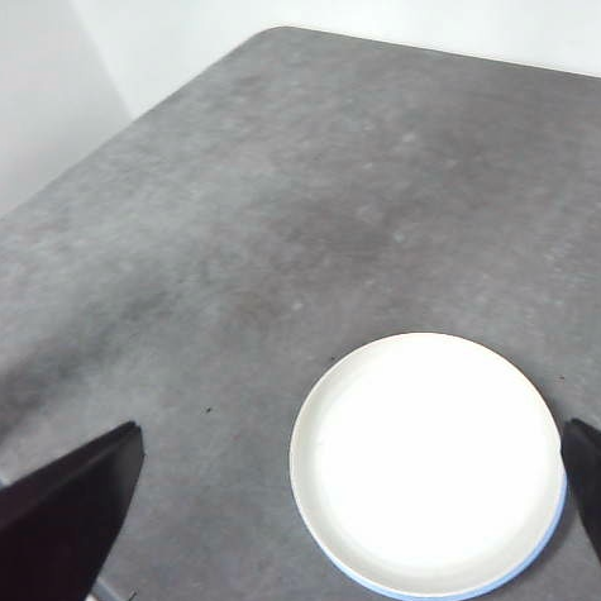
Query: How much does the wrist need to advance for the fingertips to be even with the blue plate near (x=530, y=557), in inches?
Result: 7.5 in
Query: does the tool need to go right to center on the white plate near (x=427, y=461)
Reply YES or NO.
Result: YES
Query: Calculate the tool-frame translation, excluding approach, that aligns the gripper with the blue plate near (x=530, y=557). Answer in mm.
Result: Right: 119 mm, down: 225 mm
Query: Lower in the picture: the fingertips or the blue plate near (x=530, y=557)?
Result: The blue plate near (x=530, y=557)
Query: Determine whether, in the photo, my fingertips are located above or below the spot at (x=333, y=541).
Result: Above
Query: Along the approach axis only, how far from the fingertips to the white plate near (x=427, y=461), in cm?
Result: 26.9 cm
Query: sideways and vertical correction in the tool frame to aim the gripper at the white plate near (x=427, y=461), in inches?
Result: Right: 2.3 in, down: 8.2 in
